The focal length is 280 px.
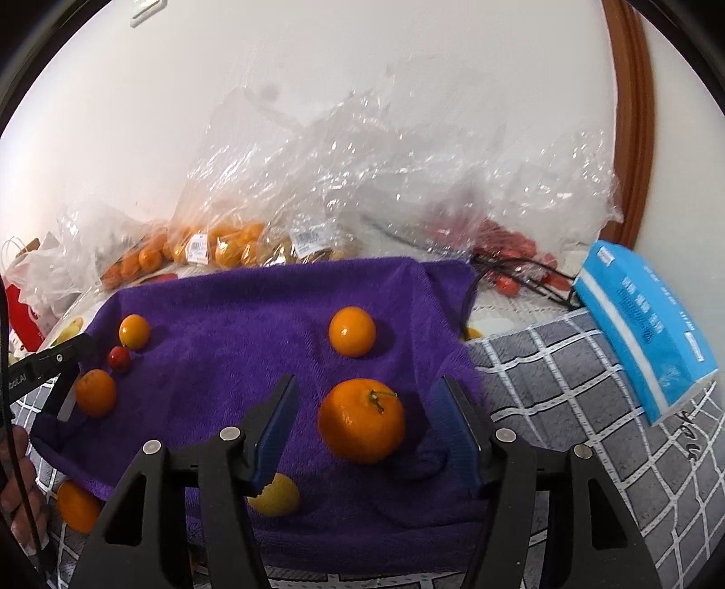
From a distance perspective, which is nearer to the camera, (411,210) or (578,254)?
(411,210)

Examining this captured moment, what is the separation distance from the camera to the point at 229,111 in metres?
0.225

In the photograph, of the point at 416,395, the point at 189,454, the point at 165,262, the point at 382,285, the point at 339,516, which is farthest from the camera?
the point at 165,262

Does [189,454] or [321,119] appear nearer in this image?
[189,454]

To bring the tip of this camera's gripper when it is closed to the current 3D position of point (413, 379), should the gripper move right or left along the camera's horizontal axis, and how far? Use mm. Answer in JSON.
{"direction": "right", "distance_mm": 27}

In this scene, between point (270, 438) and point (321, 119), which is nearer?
point (270, 438)

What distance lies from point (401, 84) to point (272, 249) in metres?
0.208

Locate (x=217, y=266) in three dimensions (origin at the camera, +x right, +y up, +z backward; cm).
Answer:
(-18.3, 5.1, -30.3)

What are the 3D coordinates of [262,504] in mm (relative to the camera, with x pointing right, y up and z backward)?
(-48, -89, -97)

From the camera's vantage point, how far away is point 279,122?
0.843 feet

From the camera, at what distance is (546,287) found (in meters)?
0.237

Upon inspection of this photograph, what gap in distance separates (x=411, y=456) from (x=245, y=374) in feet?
0.409

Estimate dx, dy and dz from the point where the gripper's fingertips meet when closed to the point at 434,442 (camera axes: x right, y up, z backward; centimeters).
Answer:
(3.3, -3.3, -0.2)

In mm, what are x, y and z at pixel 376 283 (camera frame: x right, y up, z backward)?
(7, 21, -230)

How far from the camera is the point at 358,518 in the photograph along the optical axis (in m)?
0.107

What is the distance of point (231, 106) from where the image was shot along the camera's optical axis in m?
0.219

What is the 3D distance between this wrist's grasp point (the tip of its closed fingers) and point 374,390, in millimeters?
3

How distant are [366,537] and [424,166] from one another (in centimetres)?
24.3

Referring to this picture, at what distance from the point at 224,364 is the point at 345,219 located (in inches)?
6.68

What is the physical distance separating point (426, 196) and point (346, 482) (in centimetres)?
22.2

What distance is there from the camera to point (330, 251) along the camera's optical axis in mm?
277

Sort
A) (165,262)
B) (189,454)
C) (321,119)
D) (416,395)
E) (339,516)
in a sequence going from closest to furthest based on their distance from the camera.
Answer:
(189,454) → (339,516) → (416,395) → (321,119) → (165,262)

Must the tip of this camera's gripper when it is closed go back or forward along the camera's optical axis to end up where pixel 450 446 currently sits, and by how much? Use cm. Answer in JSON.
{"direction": "back", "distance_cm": 4.4}

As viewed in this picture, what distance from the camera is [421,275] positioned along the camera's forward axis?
213 mm

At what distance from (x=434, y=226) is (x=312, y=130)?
0.631 feet

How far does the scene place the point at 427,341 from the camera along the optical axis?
0.168m

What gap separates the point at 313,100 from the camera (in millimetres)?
290
